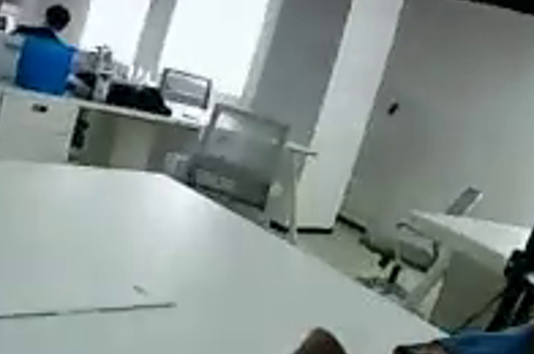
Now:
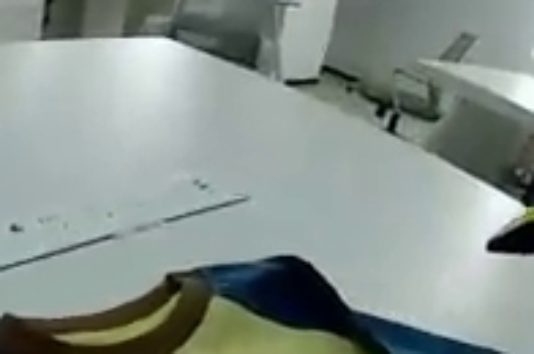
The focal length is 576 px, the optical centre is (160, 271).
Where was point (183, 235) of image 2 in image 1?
[110, 323]
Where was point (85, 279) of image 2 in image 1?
[25, 336]
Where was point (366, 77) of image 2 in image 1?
[373, 228]
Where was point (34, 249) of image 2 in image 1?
out of view
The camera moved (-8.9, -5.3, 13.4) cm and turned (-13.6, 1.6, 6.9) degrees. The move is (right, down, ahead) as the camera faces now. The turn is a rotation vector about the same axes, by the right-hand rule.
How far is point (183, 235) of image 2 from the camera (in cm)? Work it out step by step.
Match in image 1: (110, 323)
Lens distortion: small
Corrected for the turn = (110, 323) rotated by (13.6, -1.6, -6.9) degrees = (92, 193)
Shift in x = 92 − 183 = -91 px
Pixels from centre = 92 − 160 = -68 px
Depth = (focal length × move right − pixels from centre × move ahead) ÷ shift = (576 × (-8.9) − (-68) × 13.4) ÷ (-91) = (-5126.4 − (-911.2)) ÷ (-91) = -4215.2 ÷ (-91) = 46.3 cm
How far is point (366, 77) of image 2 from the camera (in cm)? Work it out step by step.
Match in image 1: (373, 228)
Lens distortion: too large to triangulate
Depth ≈ 463.4 cm
